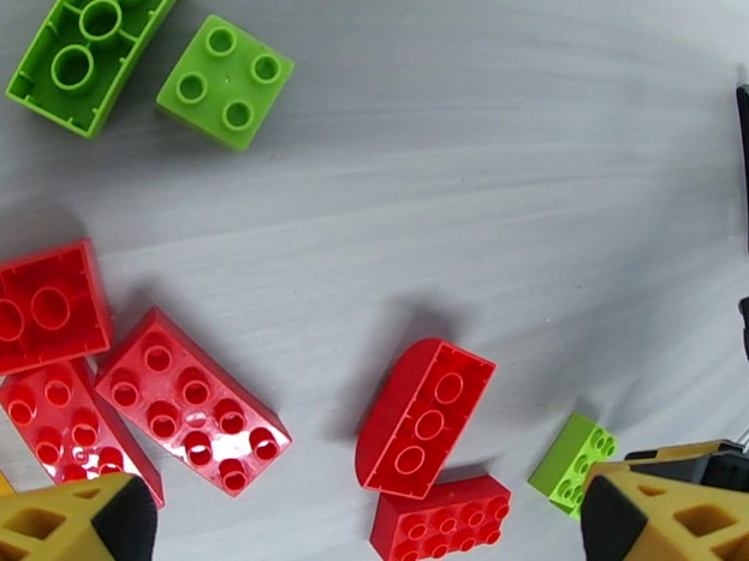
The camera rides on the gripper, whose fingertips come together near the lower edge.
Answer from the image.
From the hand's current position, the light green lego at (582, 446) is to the right.
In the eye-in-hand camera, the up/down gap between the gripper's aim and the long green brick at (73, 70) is 3 in up.
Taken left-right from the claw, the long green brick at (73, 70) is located 3 in to the left.
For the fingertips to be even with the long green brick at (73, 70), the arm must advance 3 in.
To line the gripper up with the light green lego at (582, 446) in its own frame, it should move 5 in to the right and 4 in down.
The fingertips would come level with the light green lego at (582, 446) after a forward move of 4 in.
